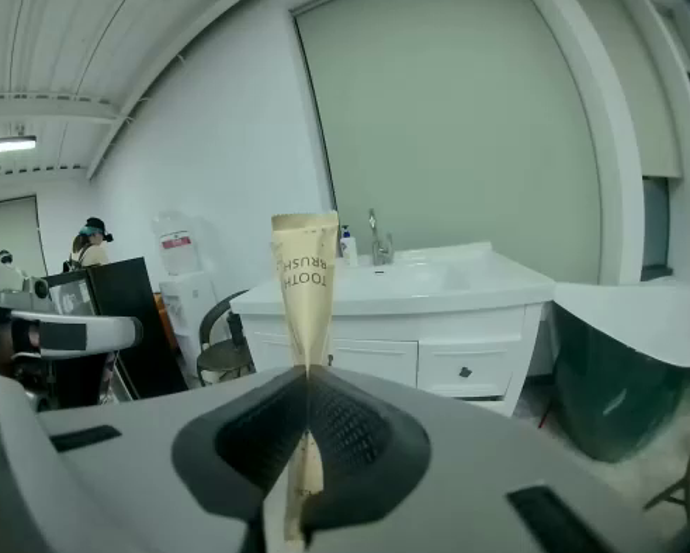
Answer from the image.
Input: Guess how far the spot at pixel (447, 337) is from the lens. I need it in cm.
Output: About 57.1 cm.
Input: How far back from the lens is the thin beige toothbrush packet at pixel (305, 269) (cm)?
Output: About 12.7 cm.
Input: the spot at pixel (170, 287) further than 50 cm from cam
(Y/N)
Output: Y.
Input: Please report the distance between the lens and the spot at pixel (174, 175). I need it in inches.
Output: About 48.6 in.
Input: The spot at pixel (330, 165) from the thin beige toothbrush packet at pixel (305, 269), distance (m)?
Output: About 1.150 m.
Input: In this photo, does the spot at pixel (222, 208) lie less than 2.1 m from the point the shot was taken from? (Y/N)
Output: Y.
